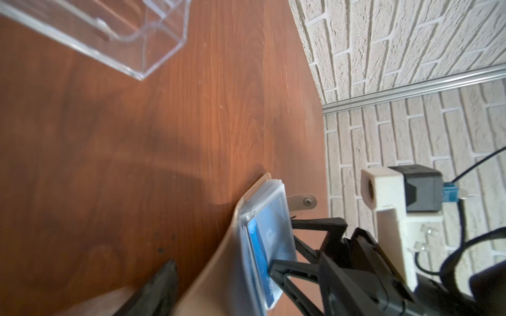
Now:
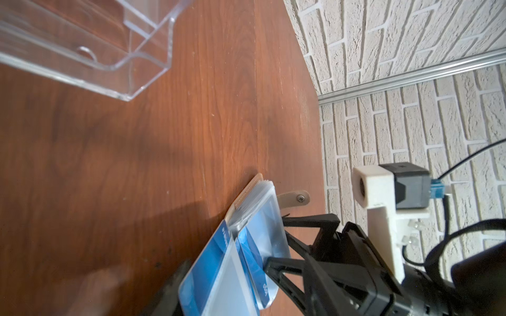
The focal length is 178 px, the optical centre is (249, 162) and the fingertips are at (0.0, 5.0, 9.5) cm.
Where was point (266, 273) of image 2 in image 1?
[270, 275]
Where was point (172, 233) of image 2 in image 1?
[177, 219]
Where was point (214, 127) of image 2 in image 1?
[222, 118]
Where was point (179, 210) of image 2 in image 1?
[185, 196]
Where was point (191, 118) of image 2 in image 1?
[200, 107]
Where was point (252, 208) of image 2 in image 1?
[262, 201]
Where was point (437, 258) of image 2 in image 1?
[453, 268]
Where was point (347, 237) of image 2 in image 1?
[356, 244]
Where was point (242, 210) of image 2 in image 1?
[252, 203]
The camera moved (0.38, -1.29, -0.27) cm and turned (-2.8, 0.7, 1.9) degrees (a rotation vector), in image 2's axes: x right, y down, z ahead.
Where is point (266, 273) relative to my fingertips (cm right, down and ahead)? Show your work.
In image 1: (270, 275)
Lens distortion: small, but non-square pixels can throw off triangulation
Depth: about 16.4 cm
Right of the camera: about 1.6 cm
Down from the camera: about 9.6 cm
From the fingertips = (right, down, depth) - fingertips = (1.6, 9.6, 16.4) - (0.0, 5.0, 9.5) = (1.6, 4.6, 6.9) cm
Is that point where the fingertips would close? no
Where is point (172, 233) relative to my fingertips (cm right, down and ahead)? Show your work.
In image 1: (177, 219)
Lens distortion: small
Corrected for the turn = (177, 219) rotated by (2.8, -0.7, -1.9) degrees = (177, 212)
Shift in y = 212 - 233 = -21 px
Pixels from centre = 212 - 162 = 50 px
Depth = (focal length * move down - pixels from centre * move ahead) / shift = (178 * (-1.29) - 50 * (-0.27)) / (-21) = (-229.62 - (-13.5)) / (-21) = -216.12 / (-21) = 10.3 cm
Right of the camera: about -4.4 cm
Down from the camera: about 3.9 cm
From the fingertips = (right, down, depth) - fingertips = (-4.4, 3.9, 10.3) - (0.0, 5.0, 9.5) = (-4.4, -1.1, 0.8) cm
Is that point where the fingertips would close? maybe
